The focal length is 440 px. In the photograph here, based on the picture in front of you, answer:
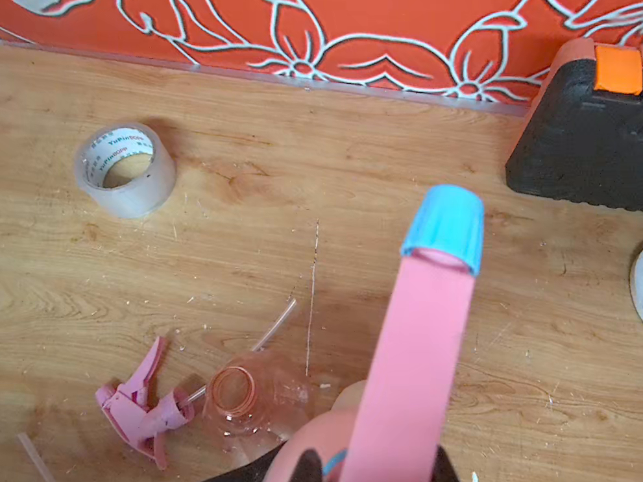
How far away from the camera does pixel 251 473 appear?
0.772 feet

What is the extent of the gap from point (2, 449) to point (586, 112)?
0.580 metres

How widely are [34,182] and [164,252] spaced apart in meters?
0.195

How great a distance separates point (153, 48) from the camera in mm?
646

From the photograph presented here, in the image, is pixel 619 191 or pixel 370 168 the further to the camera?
pixel 370 168

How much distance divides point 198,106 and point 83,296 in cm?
25.7

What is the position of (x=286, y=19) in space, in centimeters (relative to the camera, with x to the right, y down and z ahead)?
(-4.2, -26.3, 55.4)

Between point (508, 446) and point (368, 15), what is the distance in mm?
467

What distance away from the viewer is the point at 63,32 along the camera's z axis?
2.174 feet

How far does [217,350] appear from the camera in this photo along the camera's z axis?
454mm

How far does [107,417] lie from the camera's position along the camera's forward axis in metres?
0.438

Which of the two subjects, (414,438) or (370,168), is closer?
(414,438)

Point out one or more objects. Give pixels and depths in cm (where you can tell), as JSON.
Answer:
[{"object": "pink-and-blue spray nozzle", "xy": [412, 357], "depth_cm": 7.8}, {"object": "clear tape roll", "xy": [126, 167]}, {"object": "translucent orange bottle", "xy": [258, 397], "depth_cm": 31.7}, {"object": "all-pink nozzle", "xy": [143, 414], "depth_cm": 41.9}]

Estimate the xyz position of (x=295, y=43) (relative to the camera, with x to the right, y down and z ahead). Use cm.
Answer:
(-3.2, -24.6, 58.0)

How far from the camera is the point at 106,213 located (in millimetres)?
538

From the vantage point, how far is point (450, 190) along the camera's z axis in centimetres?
9.1

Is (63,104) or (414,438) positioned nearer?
(414,438)

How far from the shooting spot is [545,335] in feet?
1.387
